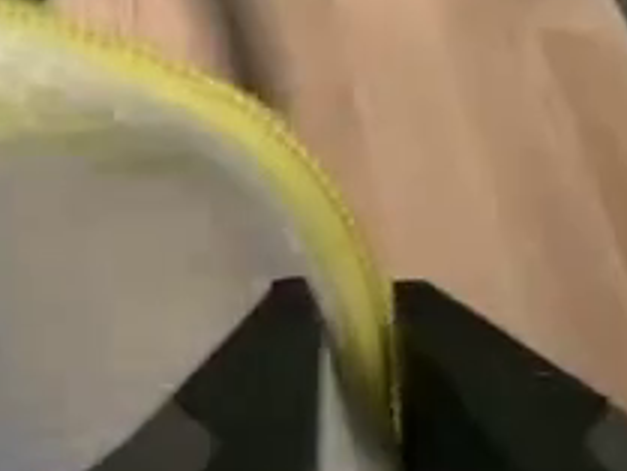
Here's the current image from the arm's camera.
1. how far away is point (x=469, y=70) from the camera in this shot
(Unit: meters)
0.385 meters or so.
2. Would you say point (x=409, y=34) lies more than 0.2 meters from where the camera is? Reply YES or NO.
YES
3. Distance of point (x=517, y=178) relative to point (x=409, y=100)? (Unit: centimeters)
Looks like 4.8 centimeters.
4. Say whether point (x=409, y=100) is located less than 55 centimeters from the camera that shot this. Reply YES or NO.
YES
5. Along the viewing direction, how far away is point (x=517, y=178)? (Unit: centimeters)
35.3 centimeters from the camera.
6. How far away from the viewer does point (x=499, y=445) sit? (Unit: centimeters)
7.0 centimeters from the camera.
